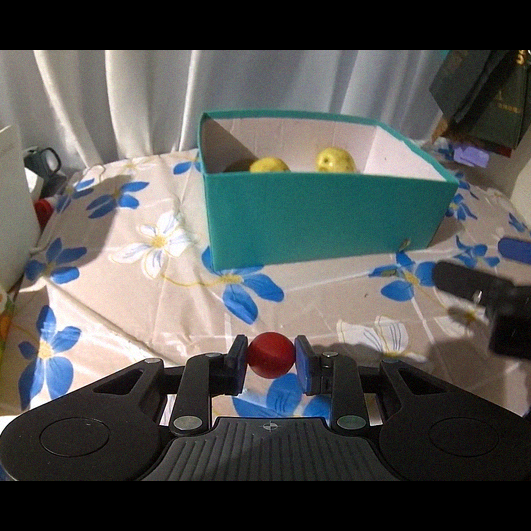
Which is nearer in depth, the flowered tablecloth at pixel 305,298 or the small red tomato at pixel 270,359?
small red tomato
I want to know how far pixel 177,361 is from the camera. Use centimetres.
21.3
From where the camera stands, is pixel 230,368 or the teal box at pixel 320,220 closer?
pixel 230,368
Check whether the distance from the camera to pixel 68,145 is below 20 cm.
no
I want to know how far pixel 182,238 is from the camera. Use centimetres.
30.6
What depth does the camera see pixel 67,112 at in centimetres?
33.3
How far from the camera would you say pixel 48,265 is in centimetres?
27.3
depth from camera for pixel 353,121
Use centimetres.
39.1
